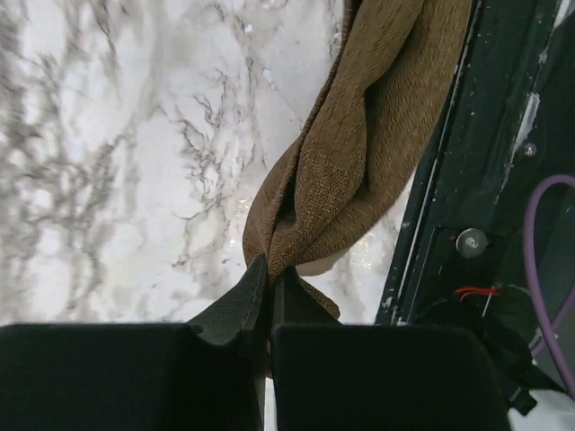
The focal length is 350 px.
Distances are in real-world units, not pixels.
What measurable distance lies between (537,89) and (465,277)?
0.187m

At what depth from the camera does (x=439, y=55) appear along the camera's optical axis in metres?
0.108

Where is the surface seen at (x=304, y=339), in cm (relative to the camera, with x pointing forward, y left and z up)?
(3.2, -0.1, -1.1)

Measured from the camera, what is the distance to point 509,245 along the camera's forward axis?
0.349 meters

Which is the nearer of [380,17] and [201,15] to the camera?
[380,17]

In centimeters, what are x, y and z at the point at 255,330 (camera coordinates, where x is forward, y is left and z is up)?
(8.1, 0.8, -2.6)

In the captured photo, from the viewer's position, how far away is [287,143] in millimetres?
332

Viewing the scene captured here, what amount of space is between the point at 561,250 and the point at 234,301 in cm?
38.4

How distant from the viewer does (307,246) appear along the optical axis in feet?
0.409

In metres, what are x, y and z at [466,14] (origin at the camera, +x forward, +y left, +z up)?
(0.108, -0.055, 0.064)

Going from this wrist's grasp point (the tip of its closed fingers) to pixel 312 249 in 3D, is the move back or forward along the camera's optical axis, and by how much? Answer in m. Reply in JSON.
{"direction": "back", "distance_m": 0.024}

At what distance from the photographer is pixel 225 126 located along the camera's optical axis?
330 millimetres

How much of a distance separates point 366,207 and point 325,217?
15 millimetres

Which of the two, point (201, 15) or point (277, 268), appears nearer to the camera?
point (277, 268)

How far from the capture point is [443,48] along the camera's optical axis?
108 mm

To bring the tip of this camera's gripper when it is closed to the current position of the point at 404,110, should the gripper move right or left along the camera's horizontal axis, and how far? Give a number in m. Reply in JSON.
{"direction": "right", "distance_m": 0.043}

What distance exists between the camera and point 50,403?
1.13 inches

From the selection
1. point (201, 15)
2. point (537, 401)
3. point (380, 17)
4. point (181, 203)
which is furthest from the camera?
point (181, 203)

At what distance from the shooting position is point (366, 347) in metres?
0.032

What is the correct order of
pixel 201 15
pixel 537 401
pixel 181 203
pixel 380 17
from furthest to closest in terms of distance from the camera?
pixel 181 203 > pixel 201 15 > pixel 537 401 > pixel 380 17

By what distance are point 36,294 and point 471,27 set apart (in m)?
0.507

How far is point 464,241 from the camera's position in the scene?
34.9 centimetres

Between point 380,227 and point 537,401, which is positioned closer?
point 537,401

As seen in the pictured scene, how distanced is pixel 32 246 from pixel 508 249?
490 mm

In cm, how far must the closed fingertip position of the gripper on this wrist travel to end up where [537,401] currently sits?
20.4

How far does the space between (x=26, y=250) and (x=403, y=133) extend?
0.408 metres

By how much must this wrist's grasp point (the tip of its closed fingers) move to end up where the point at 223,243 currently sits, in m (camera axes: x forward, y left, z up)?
(0.210, 0.062, -0.006)
